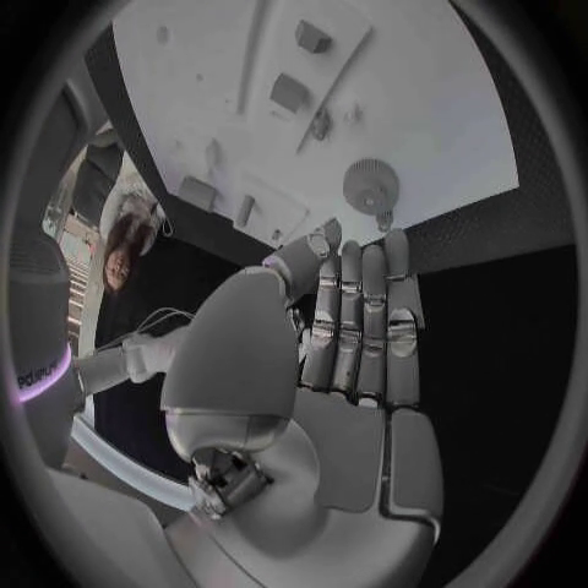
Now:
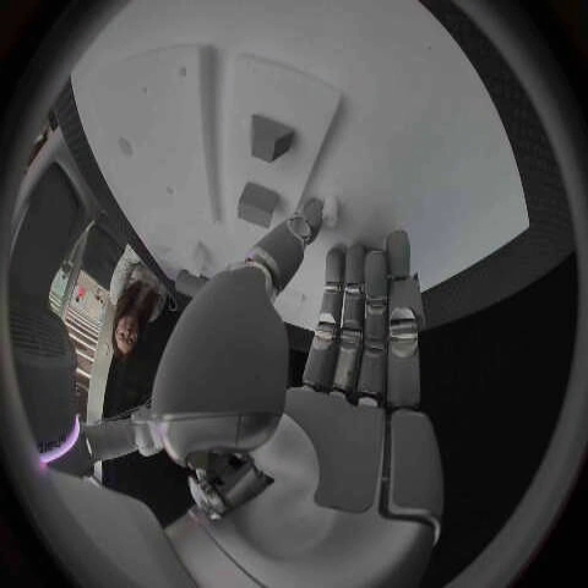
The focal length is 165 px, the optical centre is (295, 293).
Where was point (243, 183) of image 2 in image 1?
[277, 73]
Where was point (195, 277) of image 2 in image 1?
[200, 182]
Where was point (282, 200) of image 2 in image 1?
[310, 95]
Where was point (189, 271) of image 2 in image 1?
[194, 177]
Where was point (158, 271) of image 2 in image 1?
[158, 185]
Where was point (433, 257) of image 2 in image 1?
[432, 187]
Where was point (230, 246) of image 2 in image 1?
[246, 143]
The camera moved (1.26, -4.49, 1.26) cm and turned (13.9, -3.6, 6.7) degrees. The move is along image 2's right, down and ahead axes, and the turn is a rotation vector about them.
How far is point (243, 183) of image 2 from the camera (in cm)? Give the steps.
Same point in image 1: (277, 73)
Lens distortion: too large to triangulate
Depth by eye ≈ 9.3 cm
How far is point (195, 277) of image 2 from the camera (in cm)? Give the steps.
Same point in image 1: (200, 182)
Lens distortion: too large to triangulate
Depth by eye ≈ 23.1 cm
